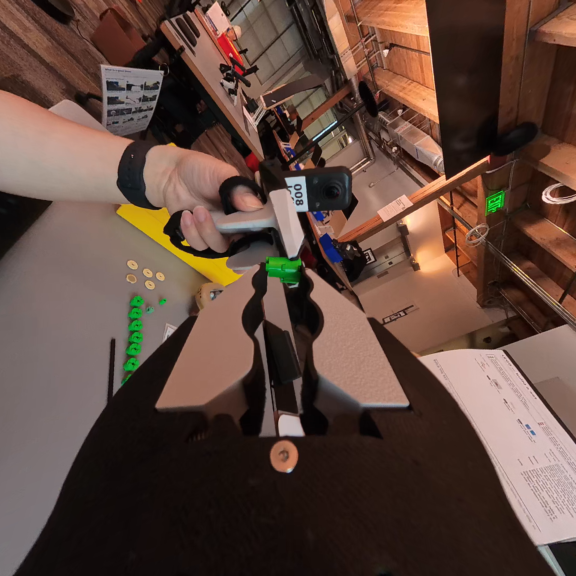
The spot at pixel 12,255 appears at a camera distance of 0.28 m.
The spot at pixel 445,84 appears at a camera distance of 2.35 m.
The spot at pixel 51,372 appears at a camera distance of 0.26 m.
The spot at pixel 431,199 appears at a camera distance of 3.43 m.
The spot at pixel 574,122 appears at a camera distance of 2.52 m.
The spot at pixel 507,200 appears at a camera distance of 3.64 m.
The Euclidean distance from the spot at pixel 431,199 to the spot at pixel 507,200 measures 1.29 m.
